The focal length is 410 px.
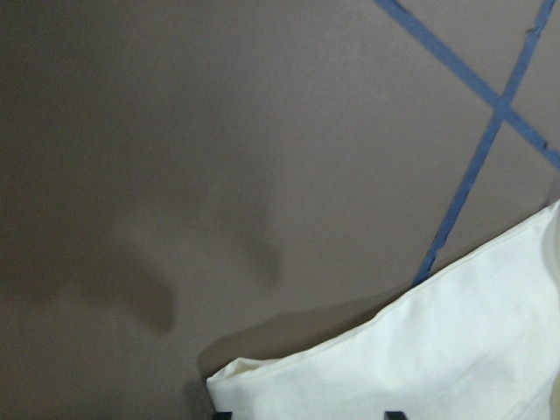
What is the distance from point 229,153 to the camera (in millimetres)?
191

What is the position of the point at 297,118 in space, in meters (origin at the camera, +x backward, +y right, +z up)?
(-0.201, 0.009, 0.046)

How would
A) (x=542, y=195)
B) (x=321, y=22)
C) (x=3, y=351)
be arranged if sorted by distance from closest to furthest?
(x=3, y=351) → (x=321, y=22) → (x=542, y=195)

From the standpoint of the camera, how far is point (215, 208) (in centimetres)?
19.1

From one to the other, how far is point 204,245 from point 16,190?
0.079m

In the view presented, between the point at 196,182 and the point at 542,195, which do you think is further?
the point at 542,195

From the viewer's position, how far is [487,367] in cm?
26.2

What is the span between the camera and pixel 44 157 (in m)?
0.162

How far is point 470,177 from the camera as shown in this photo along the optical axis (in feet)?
0.816

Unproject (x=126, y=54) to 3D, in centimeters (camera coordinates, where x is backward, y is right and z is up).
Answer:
(-17.0, -6.4, 6.6)

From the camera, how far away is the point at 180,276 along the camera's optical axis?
0.187m

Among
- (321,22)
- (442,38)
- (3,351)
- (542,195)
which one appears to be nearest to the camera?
(3,351)

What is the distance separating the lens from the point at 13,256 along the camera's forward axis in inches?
6.35

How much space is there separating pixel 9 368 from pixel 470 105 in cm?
26.9

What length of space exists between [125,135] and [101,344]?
9.1 centimetres

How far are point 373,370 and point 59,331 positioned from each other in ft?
0.512

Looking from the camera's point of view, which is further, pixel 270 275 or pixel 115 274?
pixel 270 275

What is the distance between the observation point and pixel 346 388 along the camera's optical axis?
216 mm

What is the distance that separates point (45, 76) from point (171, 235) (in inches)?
3.18

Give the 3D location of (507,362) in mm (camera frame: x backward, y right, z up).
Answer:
(-269, 150, -100)

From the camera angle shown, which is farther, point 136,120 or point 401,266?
point 401,266

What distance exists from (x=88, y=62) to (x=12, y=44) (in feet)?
0.088

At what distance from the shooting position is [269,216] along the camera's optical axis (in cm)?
20.1
